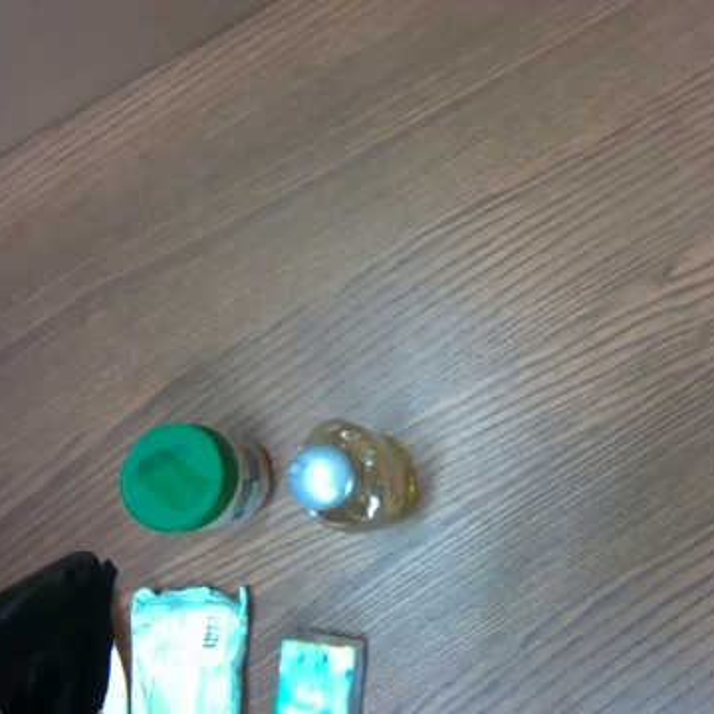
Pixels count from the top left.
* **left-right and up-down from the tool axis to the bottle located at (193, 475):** left 15.6 centimetres, down 15.5 centimetres
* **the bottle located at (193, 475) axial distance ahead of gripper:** 24.8 centimetres
